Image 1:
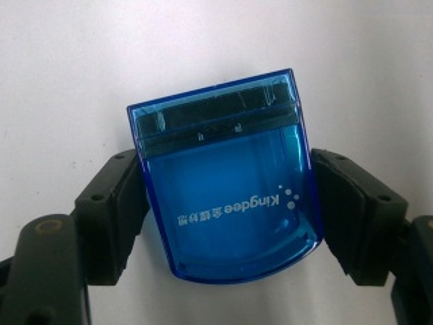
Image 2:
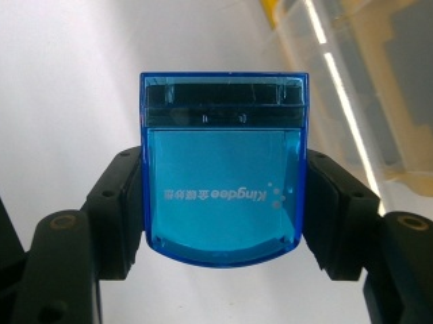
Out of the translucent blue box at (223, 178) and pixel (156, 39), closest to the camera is the translucent blue box at (223, 178).
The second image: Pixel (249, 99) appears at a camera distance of 8.4 centimetres.
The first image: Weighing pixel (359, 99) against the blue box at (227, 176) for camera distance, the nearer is the blue box at (227, 176).
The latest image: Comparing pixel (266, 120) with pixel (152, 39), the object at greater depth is pixel (152, 39).
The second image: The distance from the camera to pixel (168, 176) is 8.6 centimetres.
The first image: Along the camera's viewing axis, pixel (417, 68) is 11.2 centimetres out.
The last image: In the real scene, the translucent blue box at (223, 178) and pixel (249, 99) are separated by 2.4 centimetres, point to point.
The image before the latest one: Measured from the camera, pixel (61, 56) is 10.4 centimetres away.
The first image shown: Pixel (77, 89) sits 10.5 centimetres from the camera.
